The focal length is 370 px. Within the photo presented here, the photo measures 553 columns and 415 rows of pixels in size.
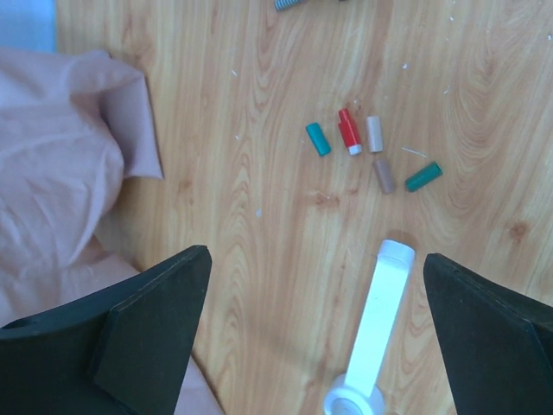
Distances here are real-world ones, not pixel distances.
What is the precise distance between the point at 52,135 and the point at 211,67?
170mm

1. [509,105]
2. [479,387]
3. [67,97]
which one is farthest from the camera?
[67,97]

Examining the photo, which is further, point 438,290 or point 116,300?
point 438,290

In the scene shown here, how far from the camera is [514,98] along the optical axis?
261 mm

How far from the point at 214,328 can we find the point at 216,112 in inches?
10.29

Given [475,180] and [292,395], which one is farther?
[292,395]

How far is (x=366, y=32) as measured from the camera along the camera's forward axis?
311 millimetres

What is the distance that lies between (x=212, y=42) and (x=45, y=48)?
0.951ft

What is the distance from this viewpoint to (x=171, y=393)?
118 millimetres

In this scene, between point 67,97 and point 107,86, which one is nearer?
point 67,97

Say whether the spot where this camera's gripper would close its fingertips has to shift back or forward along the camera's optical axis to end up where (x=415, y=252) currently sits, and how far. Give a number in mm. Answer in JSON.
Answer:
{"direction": "forward", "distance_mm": 174}

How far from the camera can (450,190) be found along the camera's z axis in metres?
0.30

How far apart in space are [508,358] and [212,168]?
1.241 feet

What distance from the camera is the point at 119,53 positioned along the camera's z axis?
0.47 metres

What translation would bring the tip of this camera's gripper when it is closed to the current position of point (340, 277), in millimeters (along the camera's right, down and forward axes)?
(48, 50, 220)

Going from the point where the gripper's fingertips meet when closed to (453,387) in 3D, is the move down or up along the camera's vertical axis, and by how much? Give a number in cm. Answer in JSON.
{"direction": "down", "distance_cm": 3.7}

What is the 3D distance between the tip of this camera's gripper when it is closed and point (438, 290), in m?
0.05

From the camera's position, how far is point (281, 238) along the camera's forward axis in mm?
396

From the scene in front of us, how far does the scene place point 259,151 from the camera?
1.280 ft

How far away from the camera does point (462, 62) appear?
0.28 m

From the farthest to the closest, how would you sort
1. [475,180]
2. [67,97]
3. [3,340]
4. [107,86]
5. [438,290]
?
[107,86]
[67,97]
[475,180]
[438,290]
[3,340]

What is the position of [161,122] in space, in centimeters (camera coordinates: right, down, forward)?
(-13.4, -10.0, 45.5)

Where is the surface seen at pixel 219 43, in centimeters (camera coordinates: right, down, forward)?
(-5.8, -16.8, 39.2)

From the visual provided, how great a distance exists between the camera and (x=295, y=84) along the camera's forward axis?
0.35m

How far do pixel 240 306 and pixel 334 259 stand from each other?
141 millimetres

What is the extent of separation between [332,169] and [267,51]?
5.16 inches

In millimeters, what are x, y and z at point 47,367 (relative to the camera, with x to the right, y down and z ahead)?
(-38, 27, 66)
